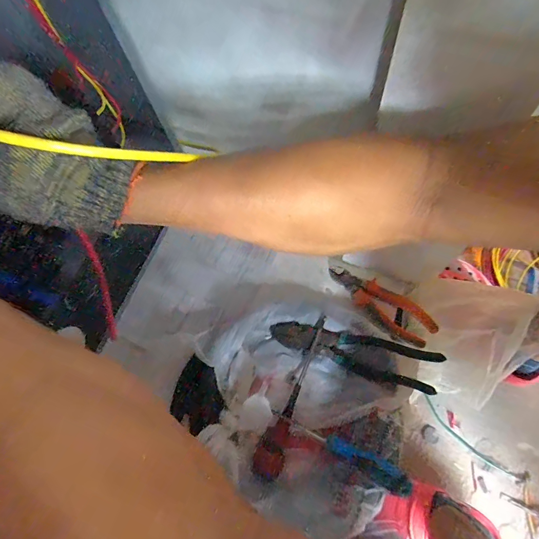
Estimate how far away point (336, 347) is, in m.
0.48
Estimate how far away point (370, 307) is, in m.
0.52
